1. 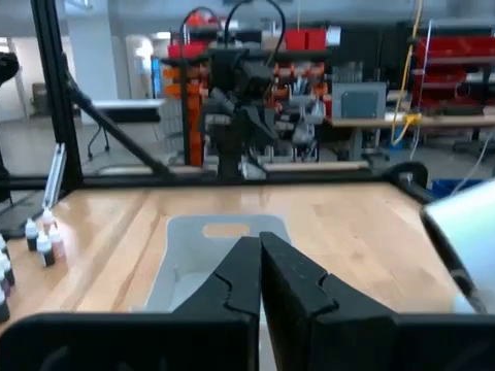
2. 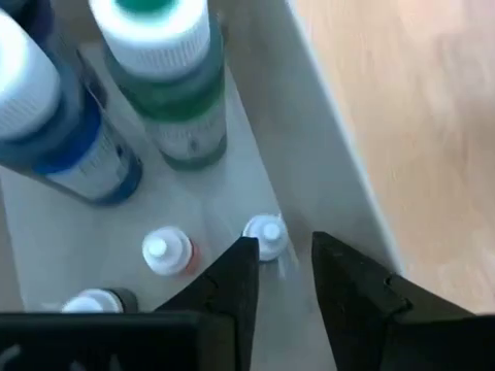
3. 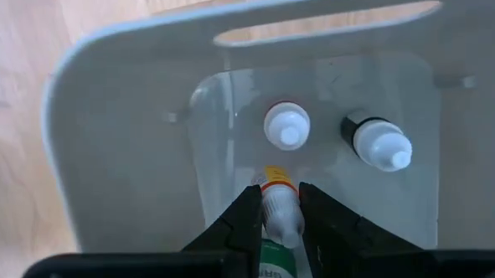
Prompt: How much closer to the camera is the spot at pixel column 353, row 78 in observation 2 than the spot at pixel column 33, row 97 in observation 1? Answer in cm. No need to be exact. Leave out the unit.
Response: 383

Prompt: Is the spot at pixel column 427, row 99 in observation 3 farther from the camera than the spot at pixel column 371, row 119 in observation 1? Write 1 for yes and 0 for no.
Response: 0

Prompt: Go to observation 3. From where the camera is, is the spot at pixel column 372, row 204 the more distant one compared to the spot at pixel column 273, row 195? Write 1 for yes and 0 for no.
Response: 1

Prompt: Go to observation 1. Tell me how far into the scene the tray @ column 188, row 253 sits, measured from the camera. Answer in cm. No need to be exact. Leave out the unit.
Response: 42

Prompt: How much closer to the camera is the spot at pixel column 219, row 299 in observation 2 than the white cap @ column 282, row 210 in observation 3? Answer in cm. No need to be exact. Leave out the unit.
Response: 2

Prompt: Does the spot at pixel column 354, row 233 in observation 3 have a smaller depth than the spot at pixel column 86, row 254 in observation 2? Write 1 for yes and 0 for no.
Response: 1

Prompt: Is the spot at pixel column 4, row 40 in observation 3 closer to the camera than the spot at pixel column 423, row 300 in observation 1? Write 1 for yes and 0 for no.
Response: 1

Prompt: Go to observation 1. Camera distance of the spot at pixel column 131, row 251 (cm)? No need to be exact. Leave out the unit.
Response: 49

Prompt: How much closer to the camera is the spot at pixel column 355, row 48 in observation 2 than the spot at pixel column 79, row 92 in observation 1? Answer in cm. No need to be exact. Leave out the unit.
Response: 50

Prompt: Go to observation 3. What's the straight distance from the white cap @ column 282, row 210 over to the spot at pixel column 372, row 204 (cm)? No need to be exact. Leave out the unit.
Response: 7

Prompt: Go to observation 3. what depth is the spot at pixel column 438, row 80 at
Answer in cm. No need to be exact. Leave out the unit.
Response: 12

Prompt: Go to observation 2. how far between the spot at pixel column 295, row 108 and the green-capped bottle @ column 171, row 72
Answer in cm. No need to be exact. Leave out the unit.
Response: 5

